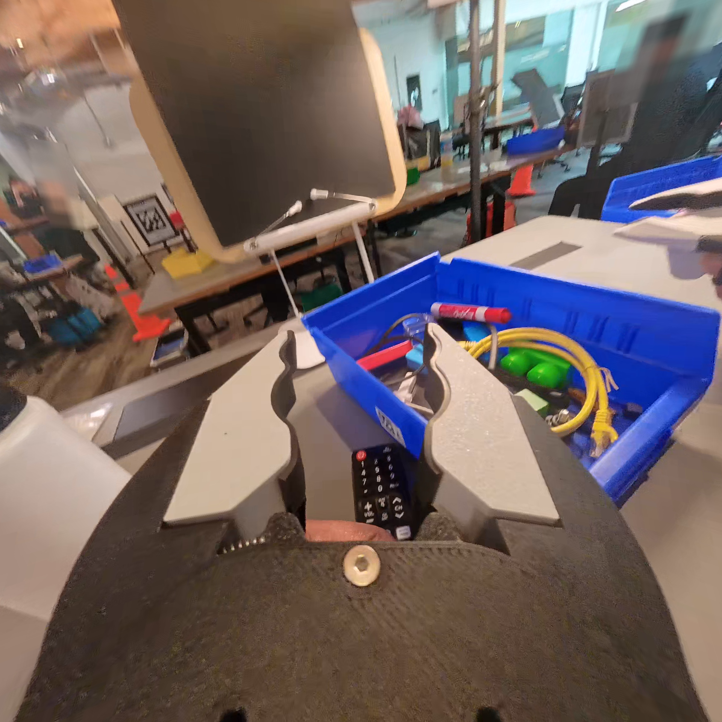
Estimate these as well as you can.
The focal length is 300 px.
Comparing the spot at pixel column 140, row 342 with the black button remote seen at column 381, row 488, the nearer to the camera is the black button remote seen at column 381, row 488.
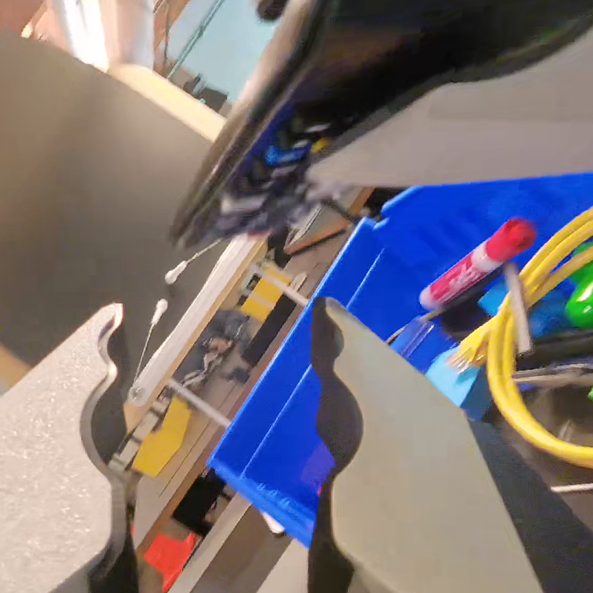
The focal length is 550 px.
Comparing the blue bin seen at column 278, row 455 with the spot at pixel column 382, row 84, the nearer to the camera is the spot at pixel column 382, row 84.
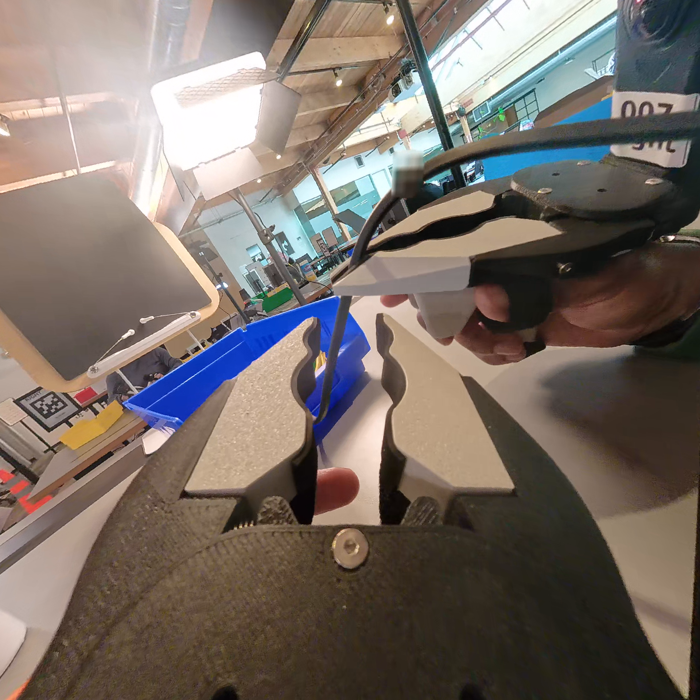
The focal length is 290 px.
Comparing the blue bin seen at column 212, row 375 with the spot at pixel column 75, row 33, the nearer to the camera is the blue bin seen at column 212, row 375.
